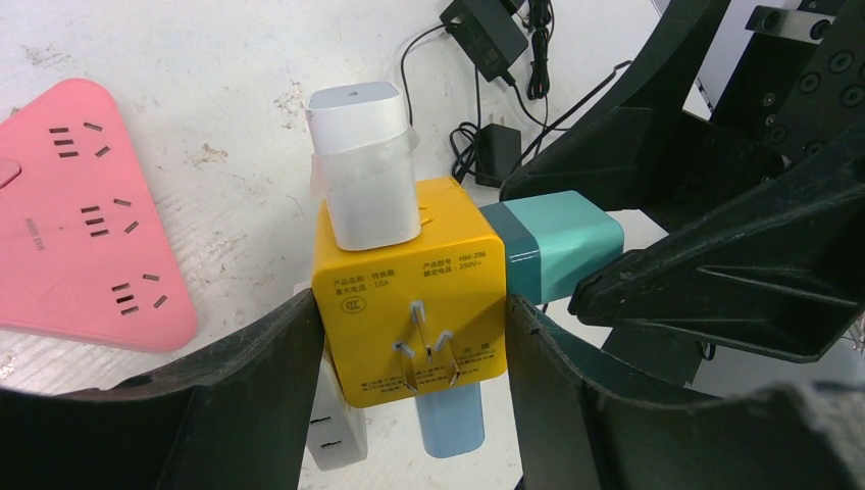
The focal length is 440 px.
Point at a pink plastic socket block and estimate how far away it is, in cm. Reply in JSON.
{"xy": [91, 281], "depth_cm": 21.4}
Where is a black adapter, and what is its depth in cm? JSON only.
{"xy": [497, 142], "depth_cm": 37.9}
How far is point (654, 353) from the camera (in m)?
0.487
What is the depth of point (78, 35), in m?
0.255
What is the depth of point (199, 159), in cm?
28.0
